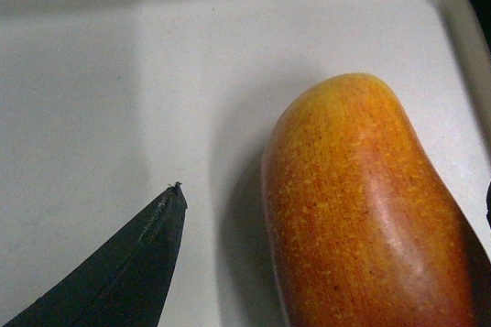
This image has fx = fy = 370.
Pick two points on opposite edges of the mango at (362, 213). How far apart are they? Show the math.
Actual span ≈ 5.1 cm
Endpoints: (268, 233), (451, 196)
Span in the image = sqrt((451 - 268)^2 + (233 - 196)^2) = 187 px
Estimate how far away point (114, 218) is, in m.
0.138
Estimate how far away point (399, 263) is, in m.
0.085
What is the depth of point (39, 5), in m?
0.160
